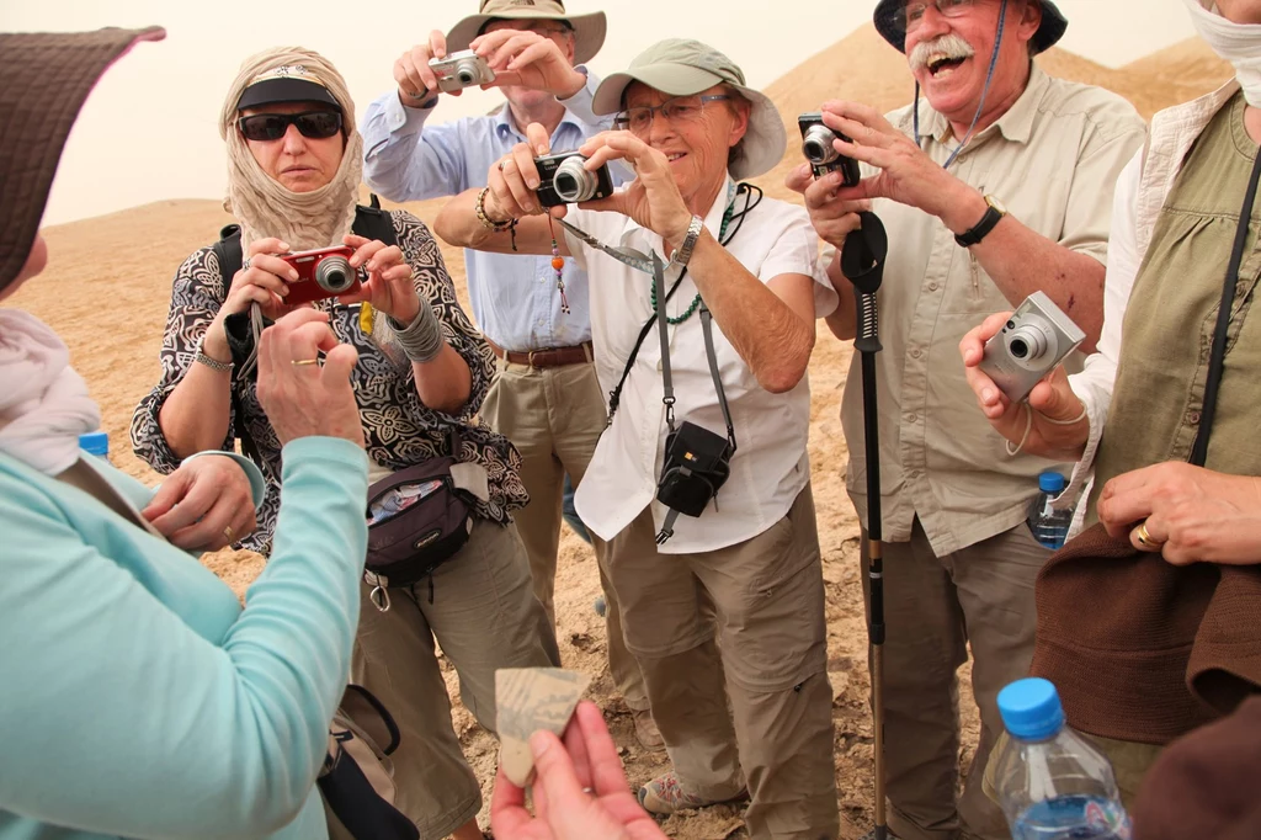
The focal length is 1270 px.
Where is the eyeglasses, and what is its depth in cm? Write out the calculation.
Location: (666, 110)
Edge pixels: (613, 123), (730, 97)
Apparent span = sqrt((730 - 613)^2 + (123 - 97)^2) = 120 px
True span ≈ 19.6 cm
Depth = focal length * true span / apparent span = 1270 * 19.6 / 120 = 207.4 cm
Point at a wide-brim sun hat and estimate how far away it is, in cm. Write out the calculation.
Location: (695, 79)
Edge pixels: (634, 58), (786, 144)
Apparent span = sqrt((786 - 634)^2 + (144 - 58)^2) = 175 px
True span ≈ 28.6 cm
Depth = focal length * true span / apparent span = 1270 * 28.6 / 175 = 207.6 cm
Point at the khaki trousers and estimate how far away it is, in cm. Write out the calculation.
Location: (546, 457)
Edge pixels: (528, 366), (629, 706)
Apparent span = sqrt((629 - 528)^2 + (706 - 366)^2) = 355 px
True span ≈ 76.2 cm
Depth = focal length * true span / apparent span = 1270 * 76.2 / 355 = 272.6 cm
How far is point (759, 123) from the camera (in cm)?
215.4
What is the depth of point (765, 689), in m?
2.09
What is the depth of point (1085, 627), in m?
1.44
